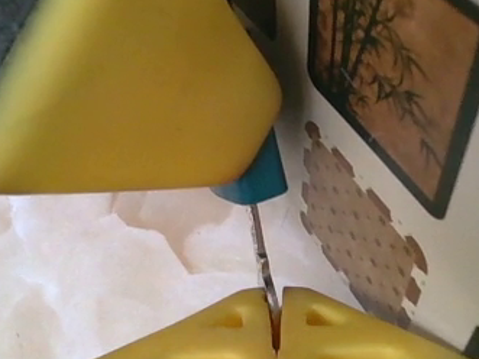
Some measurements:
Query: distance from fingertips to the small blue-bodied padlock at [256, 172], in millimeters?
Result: 28 mm
